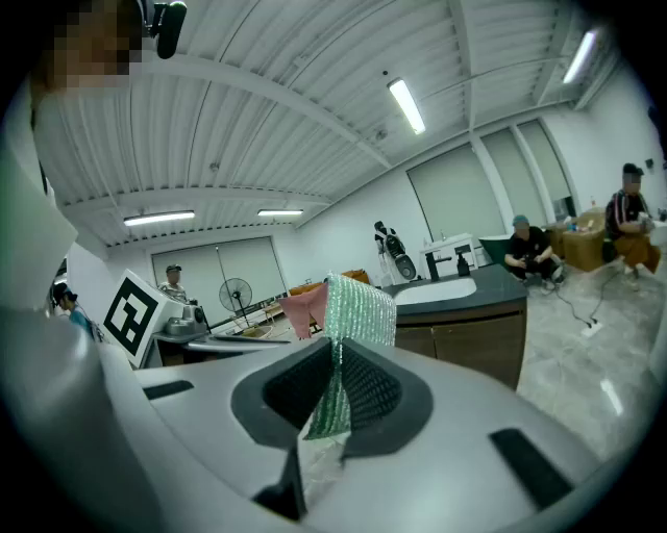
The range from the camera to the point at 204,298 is 3381 millimetres.
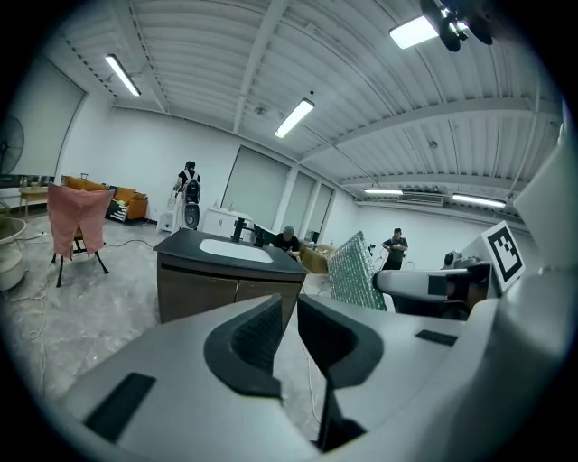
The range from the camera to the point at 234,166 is 3238 millimetres.
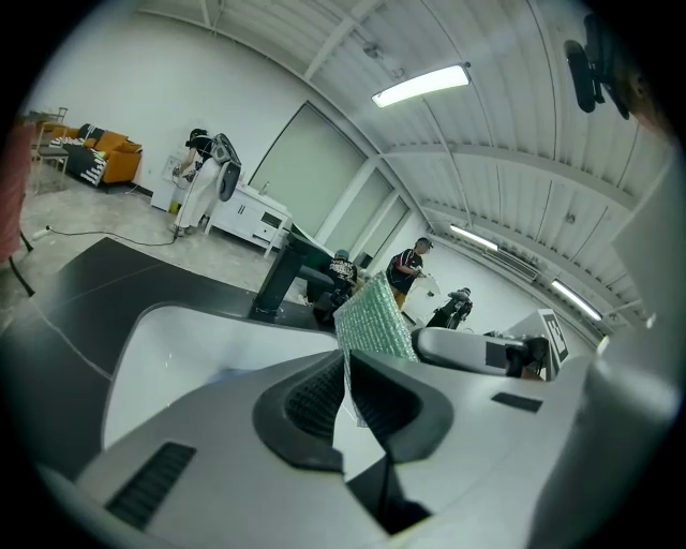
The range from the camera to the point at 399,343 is 121 millimetres.
